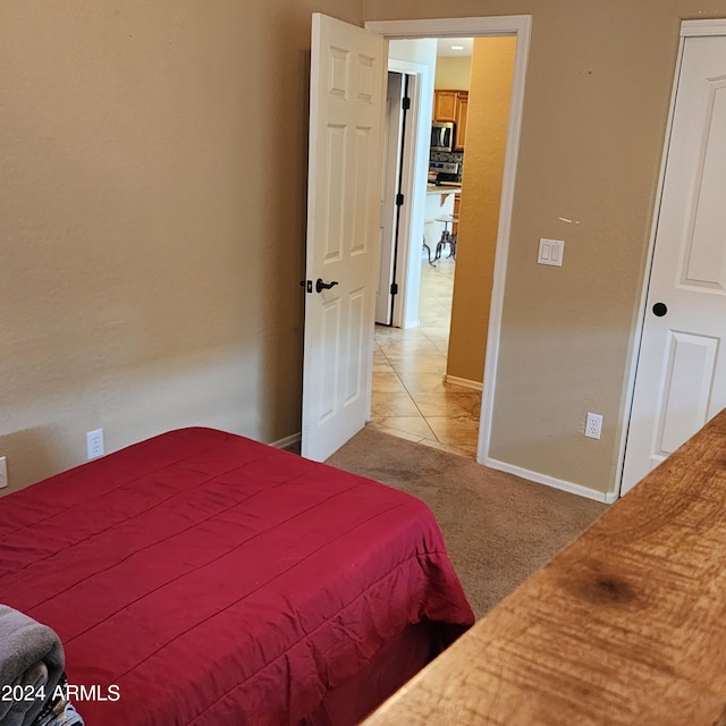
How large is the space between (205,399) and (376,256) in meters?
1.24

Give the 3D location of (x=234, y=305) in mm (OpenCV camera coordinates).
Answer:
(-584, -260, 3410)

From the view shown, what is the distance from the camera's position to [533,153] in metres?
3.35

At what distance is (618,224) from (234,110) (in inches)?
67.3

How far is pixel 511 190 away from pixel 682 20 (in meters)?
0.94

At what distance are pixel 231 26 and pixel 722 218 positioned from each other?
215 centimetres

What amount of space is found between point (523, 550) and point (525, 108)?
191 cm

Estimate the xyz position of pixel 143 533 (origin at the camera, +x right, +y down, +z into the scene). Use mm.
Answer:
(-521, 405, 1783)

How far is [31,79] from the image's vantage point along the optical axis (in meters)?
2.44

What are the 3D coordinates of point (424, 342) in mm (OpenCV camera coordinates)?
(506, -172, 6156)

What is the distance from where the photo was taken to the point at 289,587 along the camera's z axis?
162 centimetres

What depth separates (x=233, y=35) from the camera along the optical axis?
10.2ft

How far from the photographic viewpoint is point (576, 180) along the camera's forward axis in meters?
3.27

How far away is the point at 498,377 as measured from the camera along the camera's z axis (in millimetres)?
3676

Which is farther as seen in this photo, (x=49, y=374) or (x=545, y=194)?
(x=545, y=194)

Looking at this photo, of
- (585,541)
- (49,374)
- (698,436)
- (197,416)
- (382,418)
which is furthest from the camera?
(382,418)

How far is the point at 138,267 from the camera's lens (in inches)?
116

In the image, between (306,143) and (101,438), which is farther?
(306,143)

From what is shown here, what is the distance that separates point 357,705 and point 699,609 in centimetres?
133

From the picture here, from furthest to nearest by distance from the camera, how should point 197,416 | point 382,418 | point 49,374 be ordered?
1. point 382,418
2. point 197,416
3. point 49,374

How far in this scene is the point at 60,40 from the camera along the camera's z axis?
2.50m

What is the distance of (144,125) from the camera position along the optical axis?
284 cm
